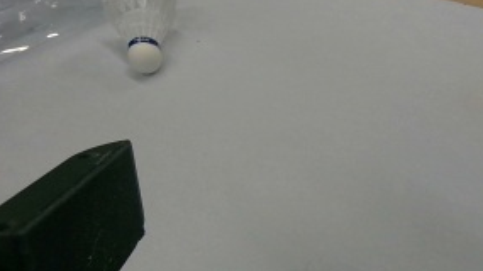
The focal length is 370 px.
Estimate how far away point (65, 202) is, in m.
0.062
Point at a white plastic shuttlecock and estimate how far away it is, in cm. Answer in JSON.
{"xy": [139, 2], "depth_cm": 30.3}
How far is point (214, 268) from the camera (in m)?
0.188
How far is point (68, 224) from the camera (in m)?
0.063
